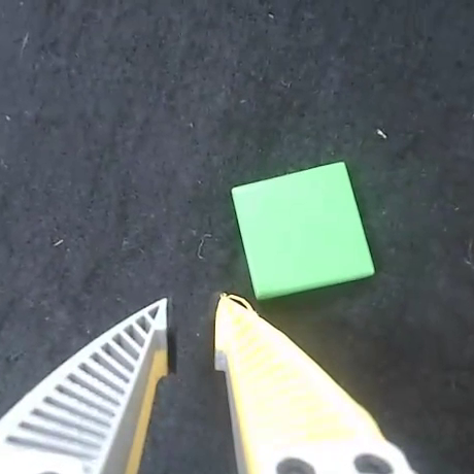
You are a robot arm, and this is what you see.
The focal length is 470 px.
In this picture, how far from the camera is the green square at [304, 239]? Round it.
5 inches

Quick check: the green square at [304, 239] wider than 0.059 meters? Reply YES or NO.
NO

